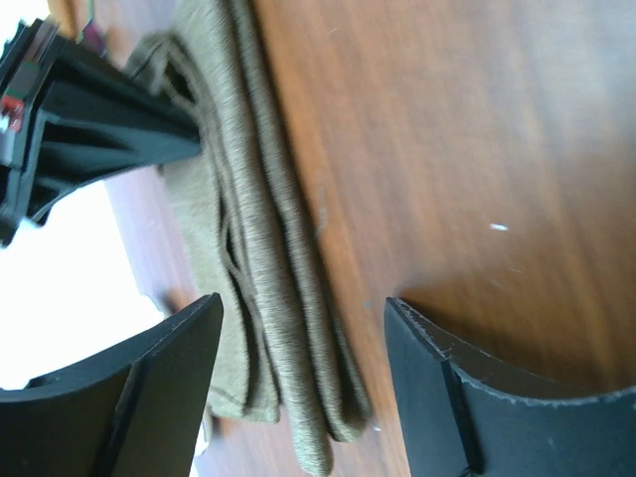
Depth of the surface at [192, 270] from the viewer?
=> About 11 inches.
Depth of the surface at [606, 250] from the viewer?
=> About 4 inches.
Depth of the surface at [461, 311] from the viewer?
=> About 5 inches.
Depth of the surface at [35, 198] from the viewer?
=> About 9 inches.
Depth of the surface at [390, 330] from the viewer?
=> About 5 inches.
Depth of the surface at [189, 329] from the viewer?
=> About 4 inches.
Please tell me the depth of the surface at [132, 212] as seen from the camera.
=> About 19 inches.
